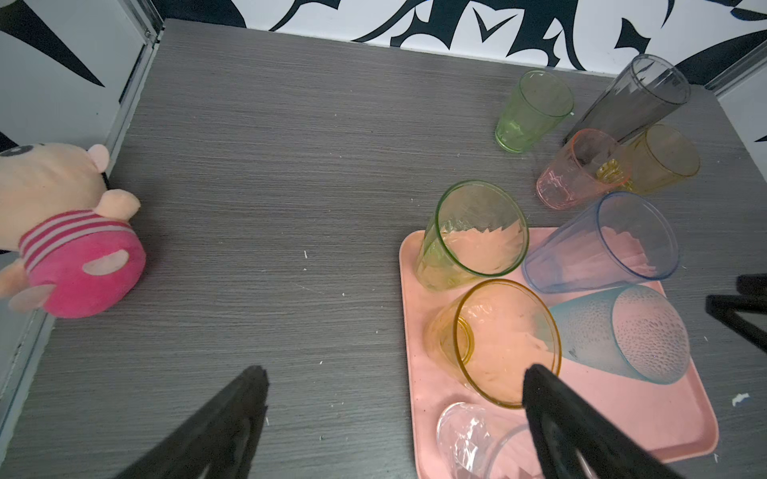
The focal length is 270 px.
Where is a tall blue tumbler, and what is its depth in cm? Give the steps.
Pixel: (600, 255)
Opposite edges: (591, 205), (604, 288)
Apparent size = sqrt((604 - 591)**2 + (288 - 205)**2) = 84 px
Real size ~ 7.9 cm
Distance = focal length * real size / apparent size = 270 * 7.9 / 84 = 25.4 cm
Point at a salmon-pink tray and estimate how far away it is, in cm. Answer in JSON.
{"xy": [664, 416], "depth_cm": 32.9}
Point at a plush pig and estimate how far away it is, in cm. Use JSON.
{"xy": [78, 205], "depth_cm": 26.1}
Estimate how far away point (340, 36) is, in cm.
51.6
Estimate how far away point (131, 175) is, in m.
0.345
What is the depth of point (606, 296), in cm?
25.7
